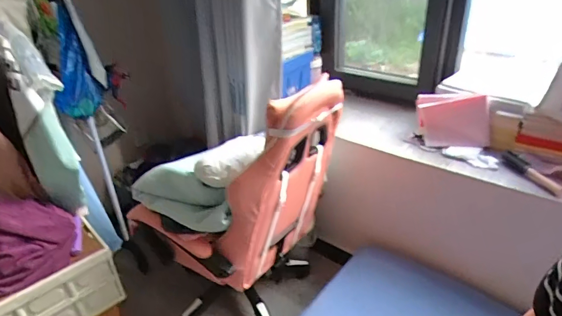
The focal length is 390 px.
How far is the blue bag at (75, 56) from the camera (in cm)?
126.3
